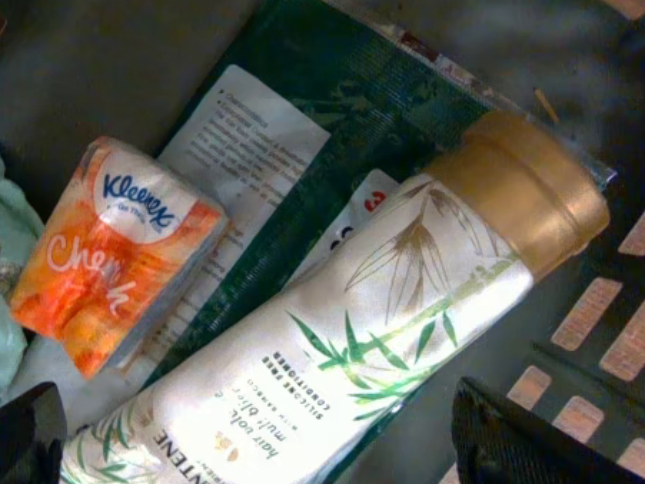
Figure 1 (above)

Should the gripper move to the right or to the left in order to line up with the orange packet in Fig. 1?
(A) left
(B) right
(A) left
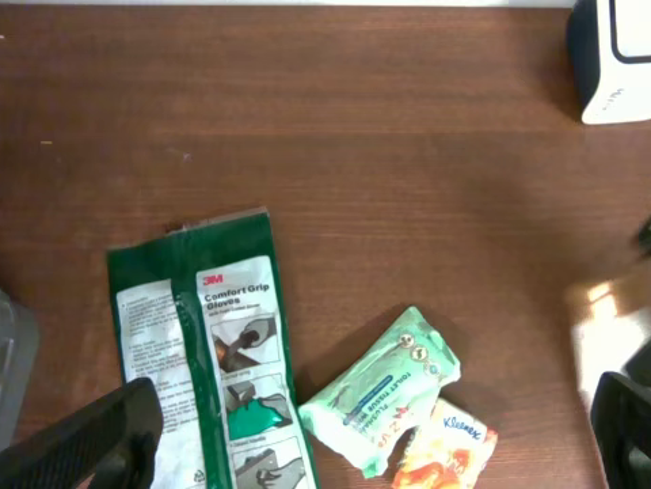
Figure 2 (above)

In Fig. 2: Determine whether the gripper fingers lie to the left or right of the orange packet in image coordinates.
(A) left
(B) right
(A) left
